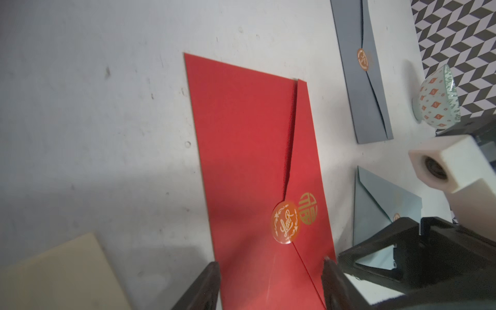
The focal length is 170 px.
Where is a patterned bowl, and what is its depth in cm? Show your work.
Pixel: (436, 108)
Opposite edges: (430, 75), (439, 128)
Size in pixels = sqrt((439 - 430)^2 + (128 - 75)^2) = 54 px
True size: about 9.9 cm
Distance from the camera = focal length * true size / size in pixels = 170 * 9.9 / 54 = 31.2 cm
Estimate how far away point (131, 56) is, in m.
0.096
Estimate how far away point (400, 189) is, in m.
0.278
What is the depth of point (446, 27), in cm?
46.3
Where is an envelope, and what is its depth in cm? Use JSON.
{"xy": [254, 122], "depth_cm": 13.7}
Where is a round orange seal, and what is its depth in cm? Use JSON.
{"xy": [285, 223], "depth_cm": 14.2}
